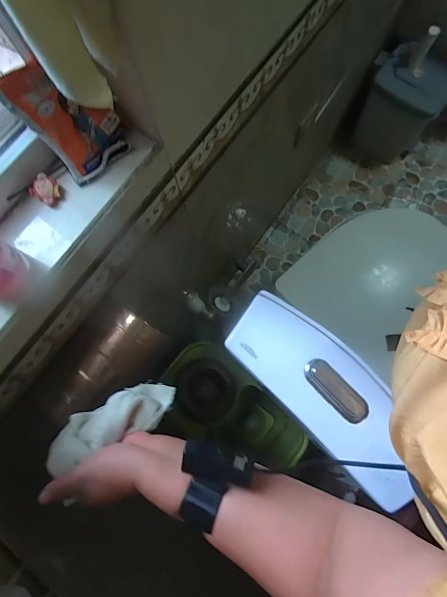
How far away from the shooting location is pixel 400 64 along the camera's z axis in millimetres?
1189

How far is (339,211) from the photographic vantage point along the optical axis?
1426 millimetres

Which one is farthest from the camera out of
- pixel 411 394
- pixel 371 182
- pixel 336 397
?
pixel 371 182

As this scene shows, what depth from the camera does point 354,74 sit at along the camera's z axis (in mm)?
1157

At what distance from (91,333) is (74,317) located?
0.11 metres

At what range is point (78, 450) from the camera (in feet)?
1.30

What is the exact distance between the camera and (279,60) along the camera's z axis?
57.4 centimetres

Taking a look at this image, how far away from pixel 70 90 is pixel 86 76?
18 millimetres

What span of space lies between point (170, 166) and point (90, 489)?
1.370 ft

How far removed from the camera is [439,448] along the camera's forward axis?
180mm

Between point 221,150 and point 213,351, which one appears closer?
point 221,150

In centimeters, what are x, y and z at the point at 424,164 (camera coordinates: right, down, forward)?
(88.7, -58.9, 146.2)

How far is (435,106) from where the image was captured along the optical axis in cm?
119.9

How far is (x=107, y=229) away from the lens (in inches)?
17.45

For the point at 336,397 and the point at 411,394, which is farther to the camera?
the point at 336,397

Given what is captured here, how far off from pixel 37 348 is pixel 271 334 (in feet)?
1.11

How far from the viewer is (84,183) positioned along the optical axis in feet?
1.37

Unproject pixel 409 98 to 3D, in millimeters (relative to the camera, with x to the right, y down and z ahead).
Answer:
(683, -735, 1219)

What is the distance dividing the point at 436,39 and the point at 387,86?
177 mm

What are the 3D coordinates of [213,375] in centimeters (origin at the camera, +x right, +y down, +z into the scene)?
(-3.3, 26.1, 112.1)

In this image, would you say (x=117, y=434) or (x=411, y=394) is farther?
(x=117, y=434)

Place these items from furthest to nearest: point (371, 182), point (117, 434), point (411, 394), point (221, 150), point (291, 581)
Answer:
1. point (371, 182)
2. point (221, 150)
3. point (117, 434)
4. point (291, 581)
5. point (411, 394)

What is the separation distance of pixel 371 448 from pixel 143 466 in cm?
31.4
